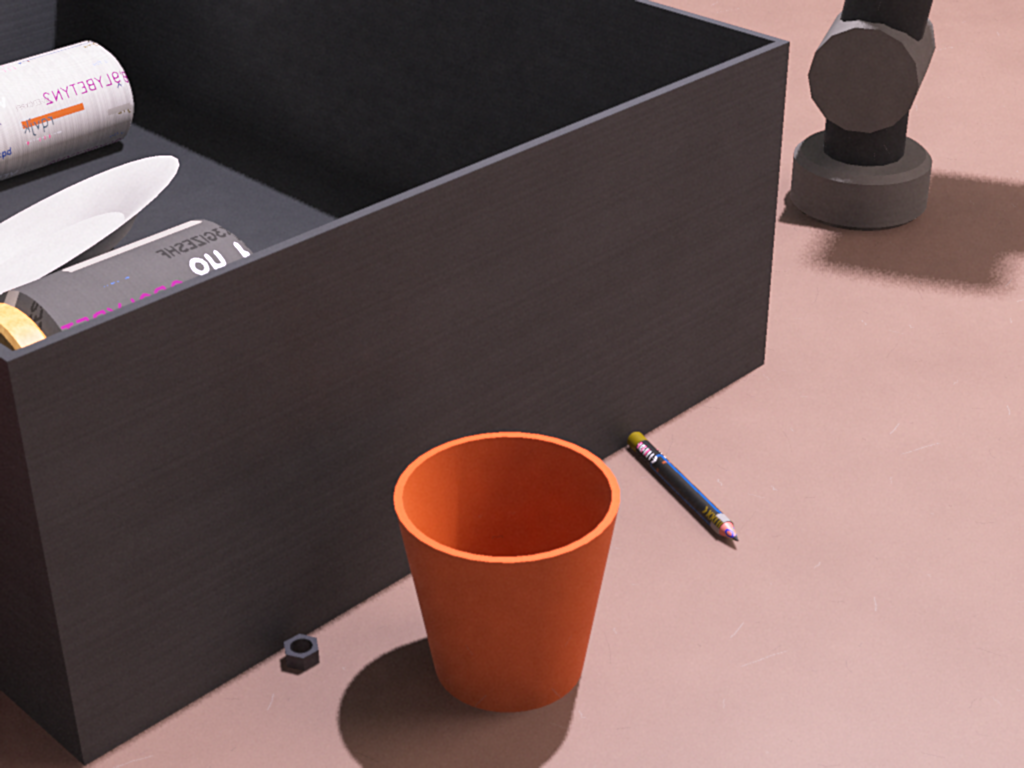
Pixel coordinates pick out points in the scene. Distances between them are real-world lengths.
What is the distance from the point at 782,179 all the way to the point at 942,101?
7.09 inches

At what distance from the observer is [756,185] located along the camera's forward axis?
783 millimetres

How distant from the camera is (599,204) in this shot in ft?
2.307

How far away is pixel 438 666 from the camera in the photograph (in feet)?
2.087

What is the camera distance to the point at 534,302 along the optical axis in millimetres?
696

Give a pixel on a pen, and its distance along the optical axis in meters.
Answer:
(682,486), 0.743 meters

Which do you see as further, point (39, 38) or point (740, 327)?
point (39, 38)

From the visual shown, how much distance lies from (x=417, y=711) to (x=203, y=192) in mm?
487

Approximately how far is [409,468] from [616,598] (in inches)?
4.55

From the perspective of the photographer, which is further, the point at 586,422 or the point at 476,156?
the point at 476,156

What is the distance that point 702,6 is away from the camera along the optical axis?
132.6 cm

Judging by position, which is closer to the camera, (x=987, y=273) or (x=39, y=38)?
(x=987, y=273)

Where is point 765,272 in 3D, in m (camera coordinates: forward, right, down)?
(0.817, 0.124, -0.054)

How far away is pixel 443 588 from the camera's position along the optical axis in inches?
23.47

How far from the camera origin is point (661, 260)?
0.750m

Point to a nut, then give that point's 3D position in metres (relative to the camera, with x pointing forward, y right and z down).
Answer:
[301,646], at (0.658, -0.083, 0.103)

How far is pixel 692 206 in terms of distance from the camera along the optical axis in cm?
75.2

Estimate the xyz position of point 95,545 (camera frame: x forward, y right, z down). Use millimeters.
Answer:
(572, -142, 55)

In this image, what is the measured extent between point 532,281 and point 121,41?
23.20 inches
